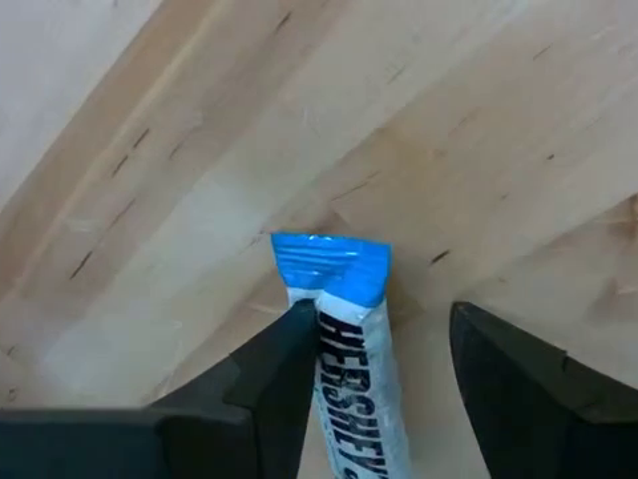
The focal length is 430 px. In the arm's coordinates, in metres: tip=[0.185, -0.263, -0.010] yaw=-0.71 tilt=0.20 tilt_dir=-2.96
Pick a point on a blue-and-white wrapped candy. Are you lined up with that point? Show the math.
Blue-and-white wrapped candy: at (339, 349)
Where the gripper would land: (385, 318)
Offset right in the picture ≈ -0.009 m
Offset up in the picture ≈ 0.001 m
Picture right, in the arm's axes = (cos(yaw), sin(yaw)) = (cos(-0.71), sin(-0.71)) = (0.758, -0.652)
Picture up, in the arm's axes = (-sin(yaw), cos(yaw)) = (0.652, 0.758)
Move = offset right · picture right + offset up · picture up = -0.009 · (0.758, -0.652) + 0.001 · (0.652, 0.758) = (-0.006, 0.007) m
Goal = tip + move = (0.185, -0.263) + (-0.006, 0.007) = (0.179, -0.256) m
Length of the move = √((-0.006)² + 0.007²) = 0.009 m
Lined up (within 0.02 m)? 0.009 < 0.02, so yes
